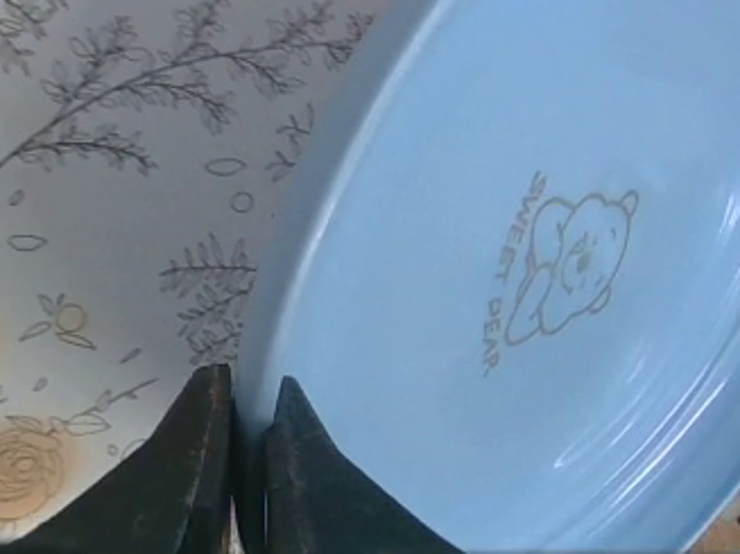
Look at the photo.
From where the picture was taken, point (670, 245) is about 220 mm away.
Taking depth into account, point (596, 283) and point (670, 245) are 27 mm apart.
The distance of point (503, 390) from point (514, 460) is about 26 mm.
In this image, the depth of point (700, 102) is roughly 200 mm.
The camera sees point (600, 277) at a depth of 206 mm.
